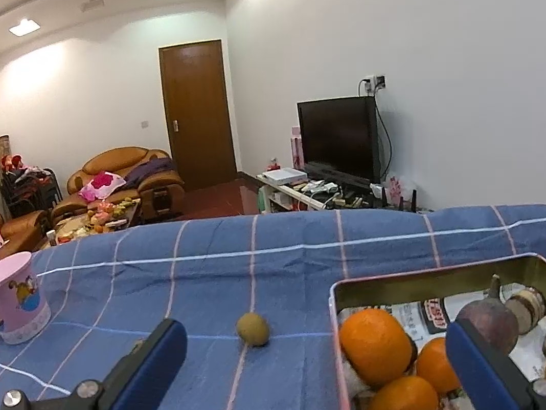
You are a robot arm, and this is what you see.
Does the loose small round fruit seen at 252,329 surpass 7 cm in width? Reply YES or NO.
NO.

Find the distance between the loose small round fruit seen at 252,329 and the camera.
24.0 cm.

